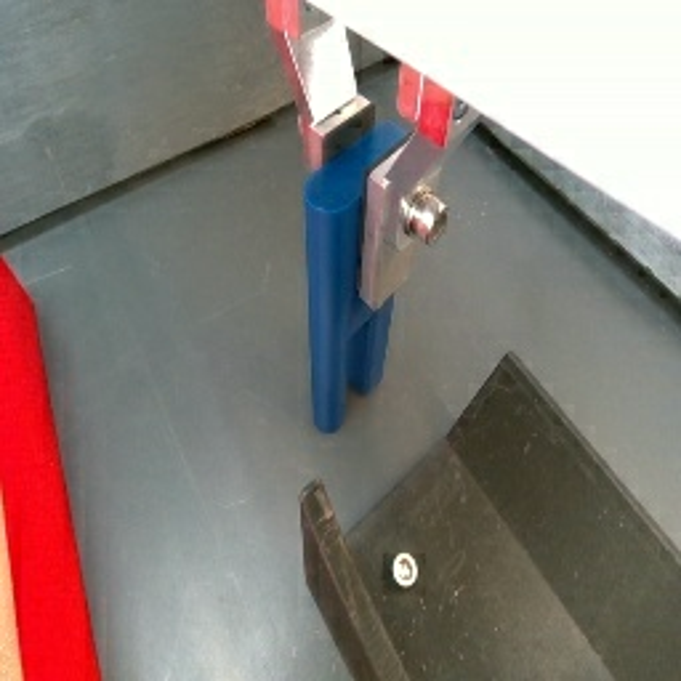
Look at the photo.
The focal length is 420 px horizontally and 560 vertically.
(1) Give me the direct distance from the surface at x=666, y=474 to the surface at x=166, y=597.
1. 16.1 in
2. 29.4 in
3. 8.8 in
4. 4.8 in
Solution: 3.
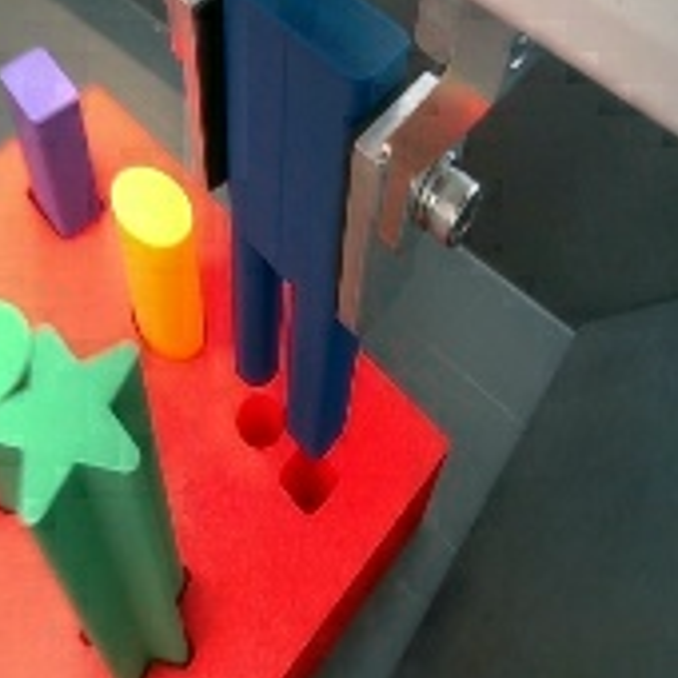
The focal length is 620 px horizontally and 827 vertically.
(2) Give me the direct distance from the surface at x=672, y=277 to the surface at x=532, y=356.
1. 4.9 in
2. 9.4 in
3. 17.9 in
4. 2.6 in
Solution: 4.
